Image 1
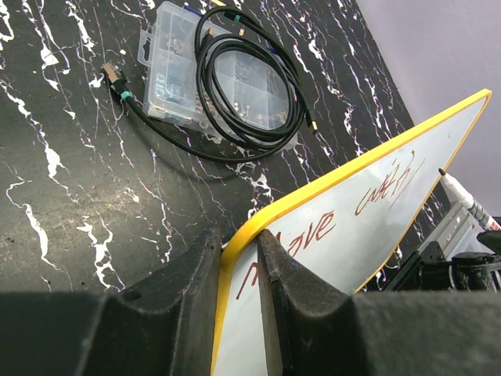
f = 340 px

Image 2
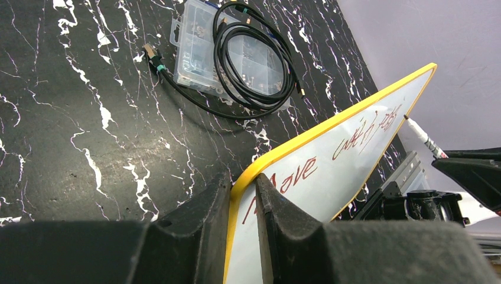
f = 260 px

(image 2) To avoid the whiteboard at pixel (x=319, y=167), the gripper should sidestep left.
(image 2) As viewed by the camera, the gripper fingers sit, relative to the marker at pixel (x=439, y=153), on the left.
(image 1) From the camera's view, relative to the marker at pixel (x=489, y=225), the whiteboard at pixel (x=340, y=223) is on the left.
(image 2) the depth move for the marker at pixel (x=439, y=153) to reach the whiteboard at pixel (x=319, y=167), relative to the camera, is closer
